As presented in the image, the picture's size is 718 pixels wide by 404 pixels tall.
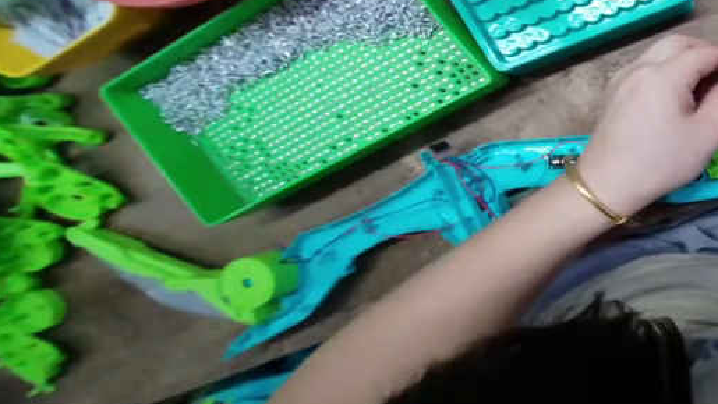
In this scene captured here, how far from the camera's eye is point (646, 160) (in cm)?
17.1

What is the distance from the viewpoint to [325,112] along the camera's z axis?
1.243 feet

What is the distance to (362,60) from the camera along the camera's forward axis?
0.345 m

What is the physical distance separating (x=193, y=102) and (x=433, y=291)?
0.277m

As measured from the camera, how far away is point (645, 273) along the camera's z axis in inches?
13.07

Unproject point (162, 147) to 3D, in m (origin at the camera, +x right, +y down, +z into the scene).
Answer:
(-0.123, -0.058, 0.444)

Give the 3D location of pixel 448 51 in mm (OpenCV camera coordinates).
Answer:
(39, -124, 302)

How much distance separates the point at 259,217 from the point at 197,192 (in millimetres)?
50

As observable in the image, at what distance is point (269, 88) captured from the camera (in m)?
0.400

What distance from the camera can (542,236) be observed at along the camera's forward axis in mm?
213

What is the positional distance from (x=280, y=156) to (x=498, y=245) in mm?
226

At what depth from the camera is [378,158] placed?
0.374 m

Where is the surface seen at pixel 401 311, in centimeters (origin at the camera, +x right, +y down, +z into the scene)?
(2.1, 7.2, 27.5)

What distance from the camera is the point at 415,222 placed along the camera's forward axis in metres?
0.366

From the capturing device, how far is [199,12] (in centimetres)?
40.7
